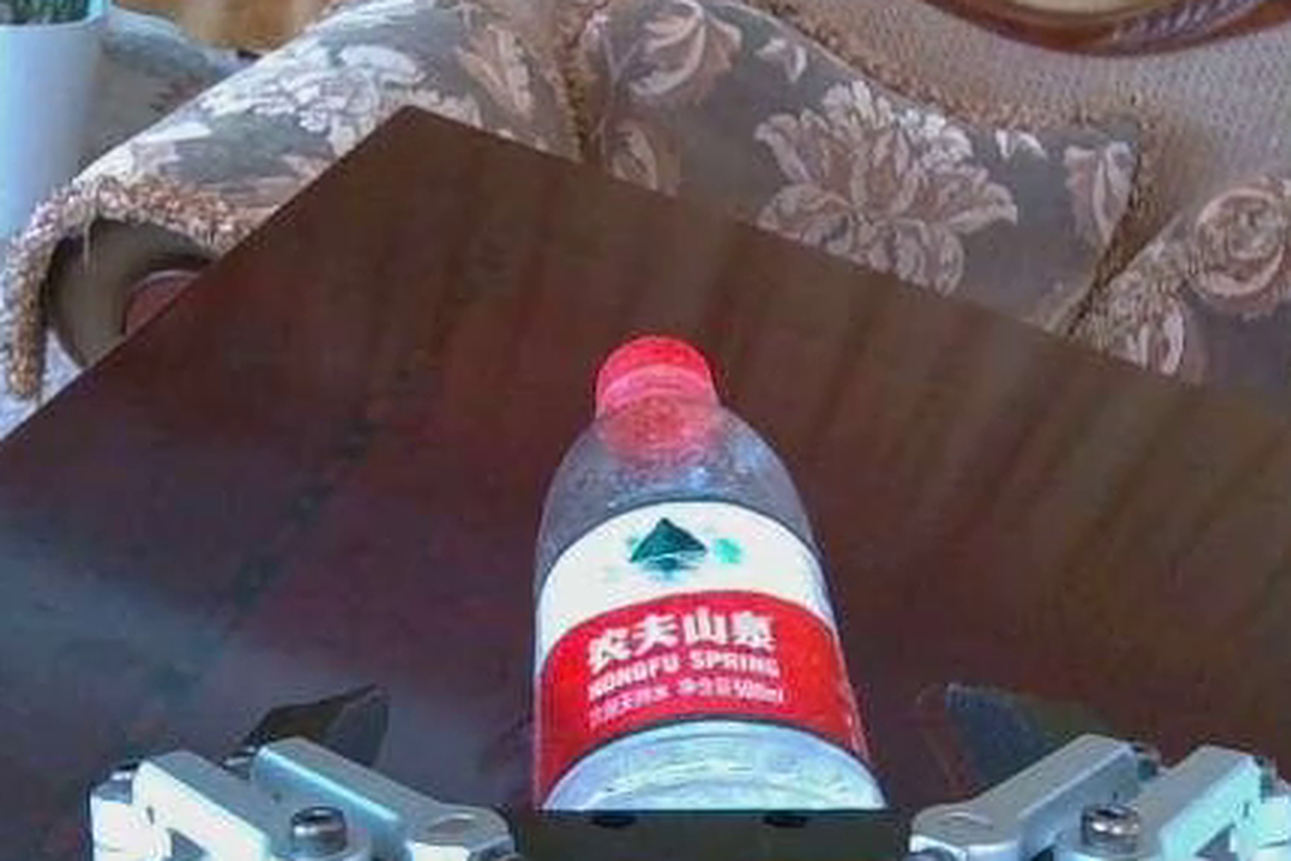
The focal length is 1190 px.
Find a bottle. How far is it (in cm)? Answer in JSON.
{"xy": [690, 681], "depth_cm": 20.8}
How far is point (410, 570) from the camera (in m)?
0.298
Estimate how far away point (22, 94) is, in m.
1.664
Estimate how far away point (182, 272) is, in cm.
87.8
